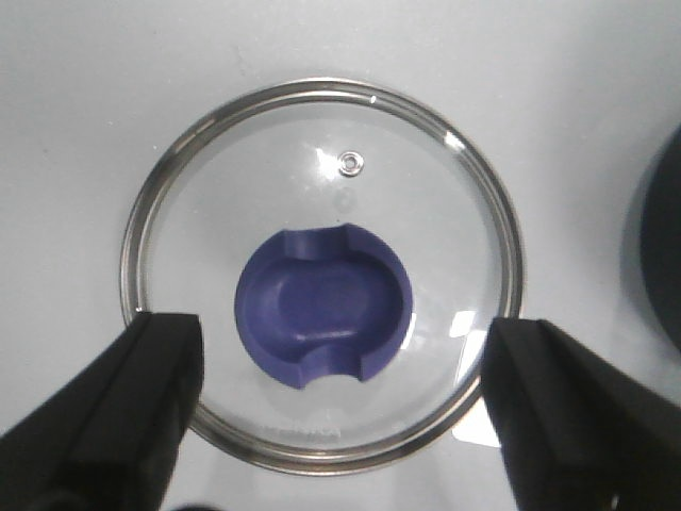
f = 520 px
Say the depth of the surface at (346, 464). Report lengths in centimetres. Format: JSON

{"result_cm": 23.6}

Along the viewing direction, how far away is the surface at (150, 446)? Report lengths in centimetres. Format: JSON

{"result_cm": 7.7}

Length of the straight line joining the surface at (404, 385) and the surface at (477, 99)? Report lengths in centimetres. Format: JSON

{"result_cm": 13.2}

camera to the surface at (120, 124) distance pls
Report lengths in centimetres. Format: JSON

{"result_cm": 22.6}

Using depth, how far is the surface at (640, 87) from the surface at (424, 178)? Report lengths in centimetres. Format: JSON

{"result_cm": 10.1}

